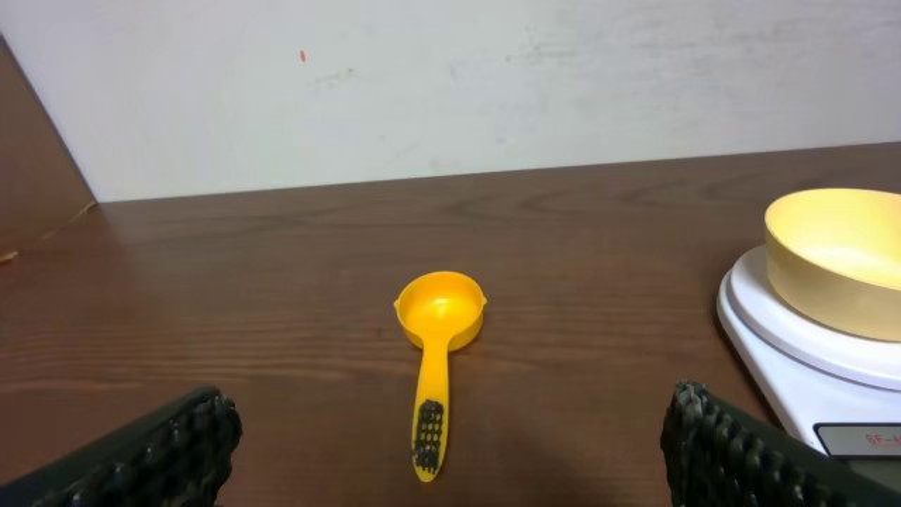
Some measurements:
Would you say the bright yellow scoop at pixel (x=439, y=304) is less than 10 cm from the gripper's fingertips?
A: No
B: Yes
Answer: A
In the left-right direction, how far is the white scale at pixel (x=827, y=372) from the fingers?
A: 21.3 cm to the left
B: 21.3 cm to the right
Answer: B
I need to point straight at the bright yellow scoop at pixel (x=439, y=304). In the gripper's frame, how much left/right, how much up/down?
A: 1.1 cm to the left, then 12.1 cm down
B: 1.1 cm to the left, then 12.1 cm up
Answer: A
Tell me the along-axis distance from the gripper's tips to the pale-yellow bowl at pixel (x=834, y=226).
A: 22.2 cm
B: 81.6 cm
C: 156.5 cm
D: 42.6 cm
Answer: A
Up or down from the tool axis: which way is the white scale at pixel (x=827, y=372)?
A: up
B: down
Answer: B
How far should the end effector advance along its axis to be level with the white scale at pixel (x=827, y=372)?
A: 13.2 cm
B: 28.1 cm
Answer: A
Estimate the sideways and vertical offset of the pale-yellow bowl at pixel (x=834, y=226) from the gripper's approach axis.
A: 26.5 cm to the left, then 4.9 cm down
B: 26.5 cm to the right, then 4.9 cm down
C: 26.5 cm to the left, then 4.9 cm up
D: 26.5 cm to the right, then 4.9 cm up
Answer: B
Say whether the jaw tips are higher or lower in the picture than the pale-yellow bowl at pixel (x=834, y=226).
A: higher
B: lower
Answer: B
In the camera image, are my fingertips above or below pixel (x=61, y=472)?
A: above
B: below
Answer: A
